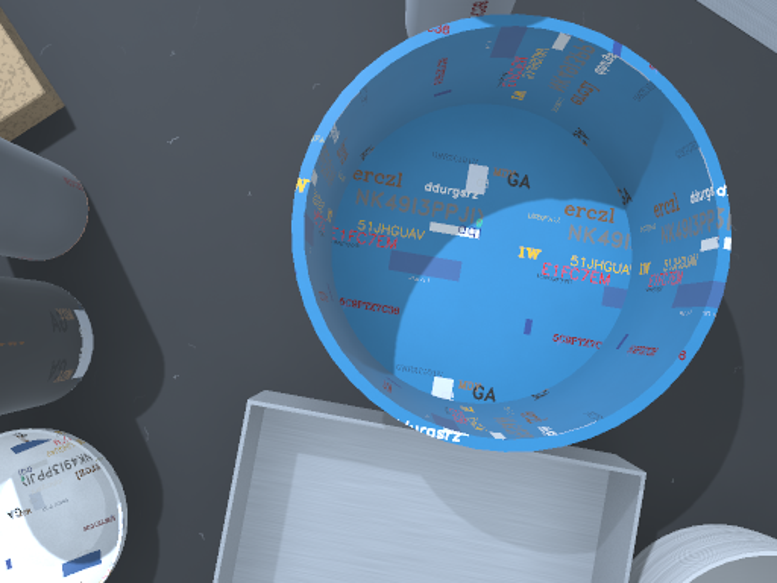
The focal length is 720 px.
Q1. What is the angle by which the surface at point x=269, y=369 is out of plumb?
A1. 90 deg

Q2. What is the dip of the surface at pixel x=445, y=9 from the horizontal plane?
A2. 90 deg

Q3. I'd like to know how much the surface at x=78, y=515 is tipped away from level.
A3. 0 deg

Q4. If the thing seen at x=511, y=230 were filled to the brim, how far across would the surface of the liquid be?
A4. 0.165 m

